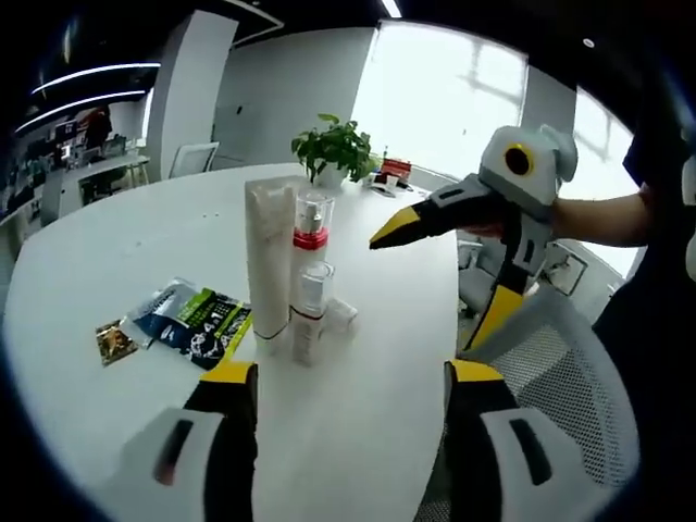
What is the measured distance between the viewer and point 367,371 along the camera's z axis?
24.6 cm

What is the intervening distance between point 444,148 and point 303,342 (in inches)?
96.36

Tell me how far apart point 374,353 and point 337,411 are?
9.5 centimetres

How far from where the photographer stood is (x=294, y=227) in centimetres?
19.8

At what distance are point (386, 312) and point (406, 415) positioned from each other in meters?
0.171

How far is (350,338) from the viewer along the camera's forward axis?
28.5 cm

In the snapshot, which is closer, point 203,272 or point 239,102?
point 203,272

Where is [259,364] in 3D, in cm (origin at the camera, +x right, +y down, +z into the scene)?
(-10.2, 11.4, 21.8)

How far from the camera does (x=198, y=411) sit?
2.16 inches

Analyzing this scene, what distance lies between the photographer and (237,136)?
2722mm

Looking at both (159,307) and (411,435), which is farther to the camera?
(159,307)

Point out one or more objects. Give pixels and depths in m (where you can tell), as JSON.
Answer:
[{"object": "red band", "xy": [309, 240]}, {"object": "tall cream tube", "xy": [270, 256], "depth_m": 0.174}, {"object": "white round table", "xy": [131, 239]}, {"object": "potted plant", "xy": [335, 147], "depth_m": 0.877}, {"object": "small white bottle", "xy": [309, 315], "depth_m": 0.191}, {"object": "small brown packet", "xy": [114, 338]}]

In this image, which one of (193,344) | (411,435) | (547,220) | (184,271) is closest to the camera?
(547,220)

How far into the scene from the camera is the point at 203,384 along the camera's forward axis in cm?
7.3

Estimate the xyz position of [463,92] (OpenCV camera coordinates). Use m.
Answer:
(1.166, -1.754, 1.719)

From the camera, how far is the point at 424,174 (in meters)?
2.203

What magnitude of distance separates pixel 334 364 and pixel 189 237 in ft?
1.295

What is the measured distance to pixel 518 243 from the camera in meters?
0.154
